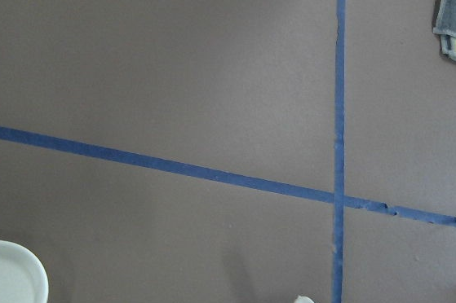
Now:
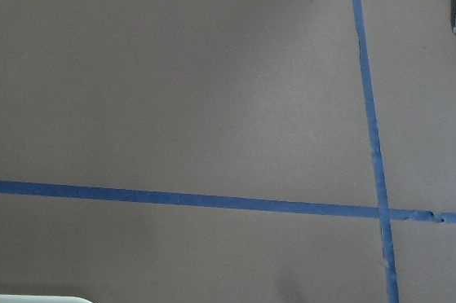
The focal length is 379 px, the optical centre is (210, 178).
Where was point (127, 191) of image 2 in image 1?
[80, 145]
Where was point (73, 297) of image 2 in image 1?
[11, 243]
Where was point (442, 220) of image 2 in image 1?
[395, 213]
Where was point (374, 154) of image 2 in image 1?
[337, 140]
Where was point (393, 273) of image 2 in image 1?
[340, 259]
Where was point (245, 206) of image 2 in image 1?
[201, 175]
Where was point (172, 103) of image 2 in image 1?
[139, 63]
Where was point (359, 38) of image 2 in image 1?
[338, 25]
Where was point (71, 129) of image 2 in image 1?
[29, 74]
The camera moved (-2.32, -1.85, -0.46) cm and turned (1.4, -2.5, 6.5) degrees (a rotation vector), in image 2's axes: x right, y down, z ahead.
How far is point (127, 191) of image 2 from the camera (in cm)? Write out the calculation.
In image 1: (80, 145)
Lens distortion: small
Corrected for the turn = (80, 145) rotated by (-1.4, 2.5, -6.5) degrees = (96, 168)
Shift in x = 96 - 127 = -31 px
Pixels from centre = 96 - 210 = -114 px
Depth = (focal length * move right - pixels from centre * move ahead) / shift = (379 * (-2.32) - (-114) * (-0.46)) / (-31) = (-879.28 - 52.44) / (-31) = -931.72 / (-31) = 30.1 cm
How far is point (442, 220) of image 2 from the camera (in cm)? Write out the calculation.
In image 1: (395, 213)
Lens distortion: small
Corrected for the turn = (395, 213) rotated by (-1.4, 2.5, -6.5) degrees = (420, 201)
Shift in x = 420 - 442 = -22 px
Pixels from centre = 420 - 210 = 210 px
Depth = (focal length * move right - pixels from centre * move ahead) / shift = (379 * (-2.32) - 210 * (-0.46)) / (-22) = (-879.28 - (-96.6)) / (-22) = -782.68 / (-22) = 35.6 cm
